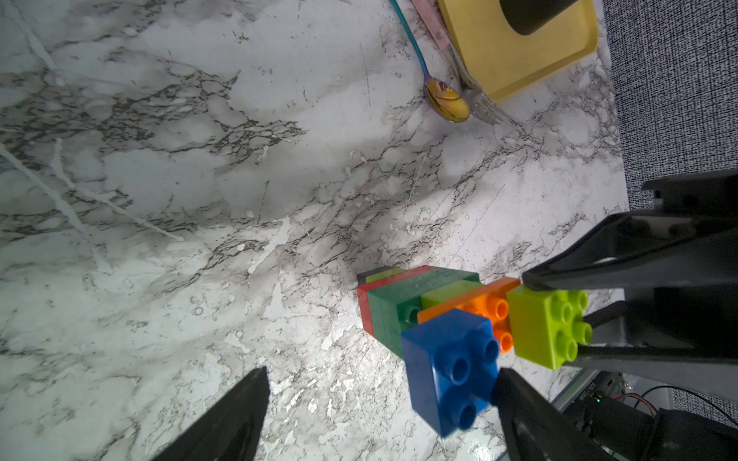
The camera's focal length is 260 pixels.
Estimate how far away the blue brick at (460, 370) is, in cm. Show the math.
Actual span ≈ 3.1 cm
Edges: (408, 380), (496, 364)
Span in pixels = sqrt((496 - 408)^2 + (380 - 364)^2) = 89 px
Depth = focal length * actual span / span in pixels = 260 * 3.1 / 89 = 9.1 cm
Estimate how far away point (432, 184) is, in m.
0.260
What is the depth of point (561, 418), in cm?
6.1
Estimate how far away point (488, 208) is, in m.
0.297
